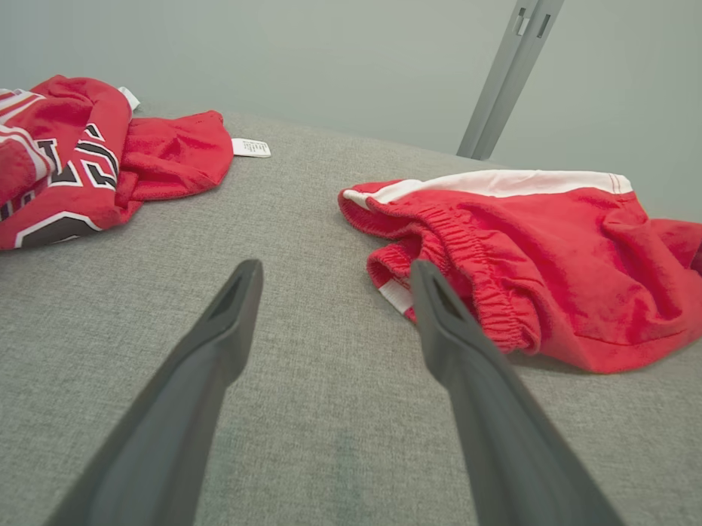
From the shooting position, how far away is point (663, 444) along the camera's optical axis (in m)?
0.178

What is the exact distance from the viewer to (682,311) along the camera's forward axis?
208mm

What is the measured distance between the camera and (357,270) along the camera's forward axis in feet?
0.711

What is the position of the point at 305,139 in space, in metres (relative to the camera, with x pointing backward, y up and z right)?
(-0.337, 0.114, -0.042)

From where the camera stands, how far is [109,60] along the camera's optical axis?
1.871 feet

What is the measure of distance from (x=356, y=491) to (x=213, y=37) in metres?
0.655

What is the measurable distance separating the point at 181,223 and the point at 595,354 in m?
0.240

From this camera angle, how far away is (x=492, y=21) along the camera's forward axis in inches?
22.69

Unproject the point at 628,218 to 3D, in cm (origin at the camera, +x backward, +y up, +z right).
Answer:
(-22.5, 2.6, 16.4)

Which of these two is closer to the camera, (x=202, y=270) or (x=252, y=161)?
(x=202, y=270)

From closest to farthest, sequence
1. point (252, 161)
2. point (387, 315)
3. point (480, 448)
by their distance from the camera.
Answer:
point (480, 448)
point (387, 315)
point (252, 161)

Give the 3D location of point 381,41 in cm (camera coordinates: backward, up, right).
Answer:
(-58.8, 35.8, 4.9)

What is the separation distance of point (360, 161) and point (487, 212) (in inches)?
6.04

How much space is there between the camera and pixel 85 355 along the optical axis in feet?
0.490

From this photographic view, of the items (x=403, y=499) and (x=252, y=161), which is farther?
(x=252, y=161)

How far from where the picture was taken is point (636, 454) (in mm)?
171

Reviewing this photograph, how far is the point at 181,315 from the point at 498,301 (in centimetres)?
14.9

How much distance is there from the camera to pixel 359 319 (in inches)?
7.57

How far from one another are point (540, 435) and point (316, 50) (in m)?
0.652

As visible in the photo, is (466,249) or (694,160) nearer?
(466,249)

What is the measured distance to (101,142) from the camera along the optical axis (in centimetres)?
20.7

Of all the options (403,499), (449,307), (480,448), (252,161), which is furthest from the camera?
(252,161)

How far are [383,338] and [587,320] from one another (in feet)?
0.344
